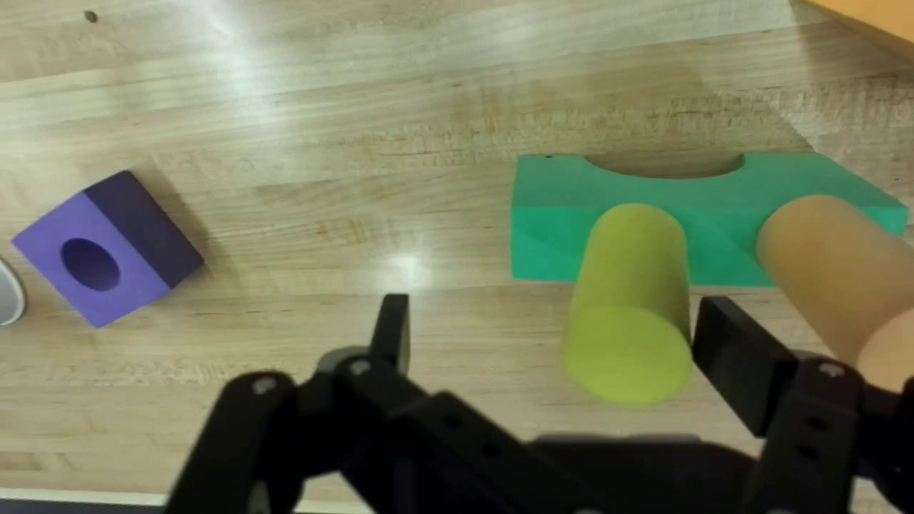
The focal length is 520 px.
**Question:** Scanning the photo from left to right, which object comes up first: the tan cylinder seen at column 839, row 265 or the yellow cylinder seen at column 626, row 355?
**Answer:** The yellow cylinder.

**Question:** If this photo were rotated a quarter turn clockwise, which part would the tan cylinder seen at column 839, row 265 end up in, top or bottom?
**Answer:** Bottom.

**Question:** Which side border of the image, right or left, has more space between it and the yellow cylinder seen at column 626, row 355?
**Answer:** Left.

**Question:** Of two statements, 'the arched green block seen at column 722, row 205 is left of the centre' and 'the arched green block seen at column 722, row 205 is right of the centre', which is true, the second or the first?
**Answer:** The second.

